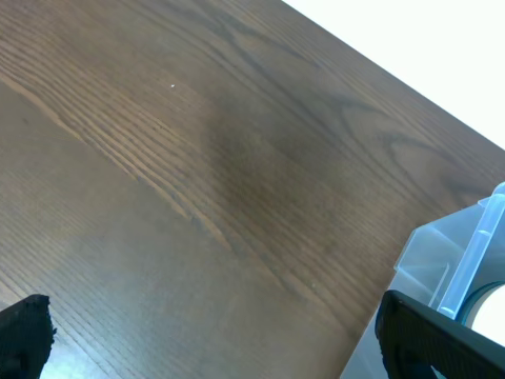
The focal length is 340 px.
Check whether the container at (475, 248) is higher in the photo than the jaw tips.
Yes.

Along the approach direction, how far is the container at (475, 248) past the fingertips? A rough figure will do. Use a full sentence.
Ignoring sideways offset, the container at (475, 248) is ahead of the fingertips along the approach axis by 17 centimetres.

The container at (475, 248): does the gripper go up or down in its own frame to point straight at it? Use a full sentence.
In the tool frame, pointing straight at the container at (475, 248) requires the gripper to move down.

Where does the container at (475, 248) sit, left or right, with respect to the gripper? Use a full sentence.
The container at (475, 248) is positioned to the gripper's right.

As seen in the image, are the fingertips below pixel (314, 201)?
Yes.

